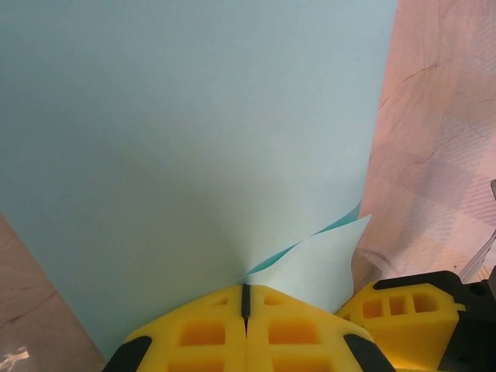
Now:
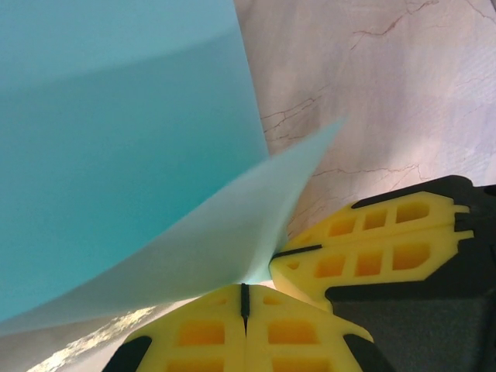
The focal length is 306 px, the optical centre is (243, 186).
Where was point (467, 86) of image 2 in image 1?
[464, 182]
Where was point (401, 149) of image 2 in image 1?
[416, 231]
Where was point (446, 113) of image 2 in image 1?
[448, 202]
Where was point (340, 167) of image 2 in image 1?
[381, 249]
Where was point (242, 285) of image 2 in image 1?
on the gripper
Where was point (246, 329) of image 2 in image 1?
on the gripper
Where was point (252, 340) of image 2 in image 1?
on the gripper
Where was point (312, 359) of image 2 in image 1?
on the gripper
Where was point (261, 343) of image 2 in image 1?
on the gripper
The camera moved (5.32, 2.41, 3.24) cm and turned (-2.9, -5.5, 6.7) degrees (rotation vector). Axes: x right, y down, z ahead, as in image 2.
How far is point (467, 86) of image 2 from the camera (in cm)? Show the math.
In image 1: (464, 182)
Lens distortion: small
Without the rotation = (464, 182) rotated by (2.9, 5.5, -6.7) degrees = (510, 136)
Parallax in y = 136 - 86 = 50 px
Pixels from centre = 136 - 186 = -50 px
Depth = (focal length · move down - pixels from centre · move ahead) / parallax = (306 · 2.41 - (-50) · 3.24) / 50 = (737.46 - (-162)) / 50 = 899.46 / 50 = 18.0 cm
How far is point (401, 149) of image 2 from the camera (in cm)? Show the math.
In image 1: (416, 231)
Lens distortion: small
Without the rotation = (416, 231) rotated by (2.9, 5.5, -6.7) degrees = (460, 194)
Parallax in x = 460 - 401 = 59 px
Pixels from centre = 460 - 243 = 217 px
Depth = (focal length · move right - pixels from centre · move ahead) / parallax = (306 · 5.32 - 217 · 3.24) / 59 = (1627.92 - 703.08) / 59 = 924.84 / 59 = 15.7 cm
